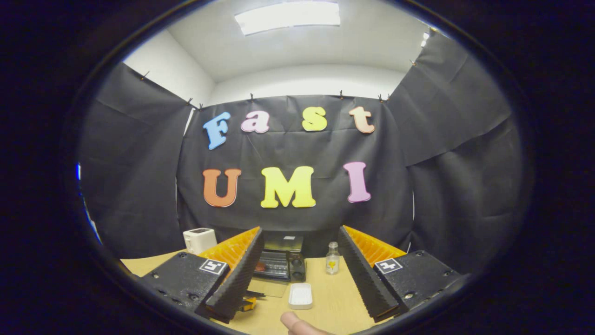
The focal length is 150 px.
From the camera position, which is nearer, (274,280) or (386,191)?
(274,280)

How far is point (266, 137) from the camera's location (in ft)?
3.511

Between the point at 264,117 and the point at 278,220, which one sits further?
the point at 264,117

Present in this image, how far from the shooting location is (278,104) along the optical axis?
115.8 cm

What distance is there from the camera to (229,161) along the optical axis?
39.91 inches

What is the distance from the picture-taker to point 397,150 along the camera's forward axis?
958 millimetres

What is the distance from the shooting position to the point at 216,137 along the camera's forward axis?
1048mm

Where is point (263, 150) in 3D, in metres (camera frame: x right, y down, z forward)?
(-0.257, -0.162, 1.044)

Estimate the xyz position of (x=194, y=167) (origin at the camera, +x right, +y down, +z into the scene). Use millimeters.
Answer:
(-859, -28, 1005)

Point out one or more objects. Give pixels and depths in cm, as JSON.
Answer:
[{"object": "oven", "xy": [279, 263], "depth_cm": 60.6}, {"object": "meat", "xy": [260, 266], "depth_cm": 54.8}]

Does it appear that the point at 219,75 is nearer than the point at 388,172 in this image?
No

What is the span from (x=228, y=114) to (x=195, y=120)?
15.67 inches

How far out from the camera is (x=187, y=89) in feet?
4.052

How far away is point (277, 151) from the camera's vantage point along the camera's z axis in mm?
1042

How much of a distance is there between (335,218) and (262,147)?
75.3 cm

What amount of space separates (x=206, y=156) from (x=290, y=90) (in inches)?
52.28

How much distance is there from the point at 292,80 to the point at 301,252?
2.100m

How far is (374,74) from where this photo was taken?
5.331 ft
